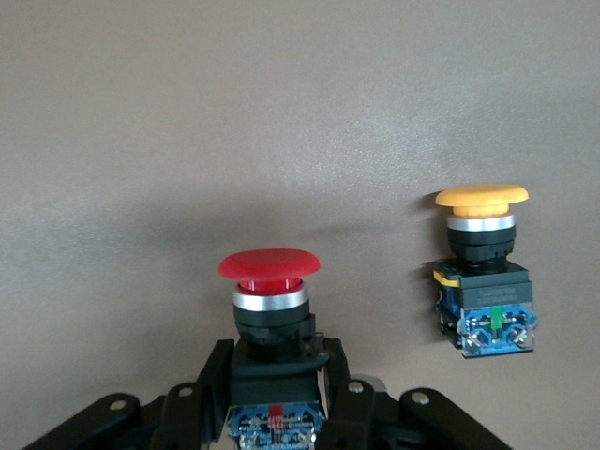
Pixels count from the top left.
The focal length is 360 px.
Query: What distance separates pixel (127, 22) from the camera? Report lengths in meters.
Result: 0.178
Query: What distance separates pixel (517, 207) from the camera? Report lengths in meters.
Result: 0.187
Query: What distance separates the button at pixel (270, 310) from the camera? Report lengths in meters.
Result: 0.132
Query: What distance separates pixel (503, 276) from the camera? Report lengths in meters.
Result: 0.162
